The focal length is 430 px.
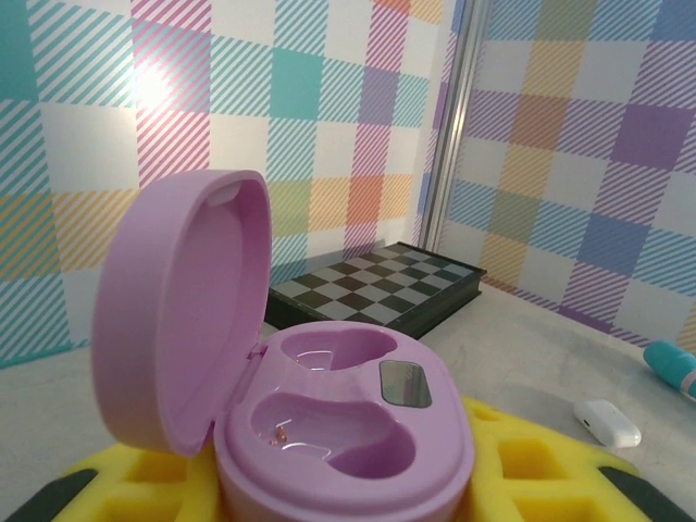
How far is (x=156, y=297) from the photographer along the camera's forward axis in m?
0.048

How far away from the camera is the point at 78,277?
47.6 cm

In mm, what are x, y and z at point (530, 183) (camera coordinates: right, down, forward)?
(349, -147, 787)

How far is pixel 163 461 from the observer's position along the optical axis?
68mm

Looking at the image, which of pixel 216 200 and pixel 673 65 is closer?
pixel 216 200

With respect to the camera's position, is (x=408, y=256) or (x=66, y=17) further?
(x=408, y=256)

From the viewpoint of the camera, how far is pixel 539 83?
74.7 cm

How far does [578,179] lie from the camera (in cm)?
72.9

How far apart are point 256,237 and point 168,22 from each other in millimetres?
470

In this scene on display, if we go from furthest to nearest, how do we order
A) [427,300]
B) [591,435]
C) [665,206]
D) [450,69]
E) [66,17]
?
1. [450,69]
2. [665,206]
3. [427,300]
4. [591,435]
5. [66,17]

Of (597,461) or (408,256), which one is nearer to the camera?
(597,461)

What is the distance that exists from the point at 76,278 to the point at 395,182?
558 millimetres

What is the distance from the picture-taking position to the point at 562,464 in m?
0.063

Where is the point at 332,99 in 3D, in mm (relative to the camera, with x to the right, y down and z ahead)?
(-15, -248, 648)

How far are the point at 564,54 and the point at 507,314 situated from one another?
44.9cm

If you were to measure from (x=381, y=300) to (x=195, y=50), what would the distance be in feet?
1.245

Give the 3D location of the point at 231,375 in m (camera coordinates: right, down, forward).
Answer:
(-0.022, 0.022, 0.083)

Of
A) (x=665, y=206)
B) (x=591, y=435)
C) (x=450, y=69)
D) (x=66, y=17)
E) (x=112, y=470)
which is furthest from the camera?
(x=450, y=69)

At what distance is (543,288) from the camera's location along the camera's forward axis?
2.629ft

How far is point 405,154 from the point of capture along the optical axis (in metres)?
0.817

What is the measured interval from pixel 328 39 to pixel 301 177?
0.654 feet

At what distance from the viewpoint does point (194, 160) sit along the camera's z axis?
0.527 m

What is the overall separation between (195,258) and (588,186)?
0.793 meters
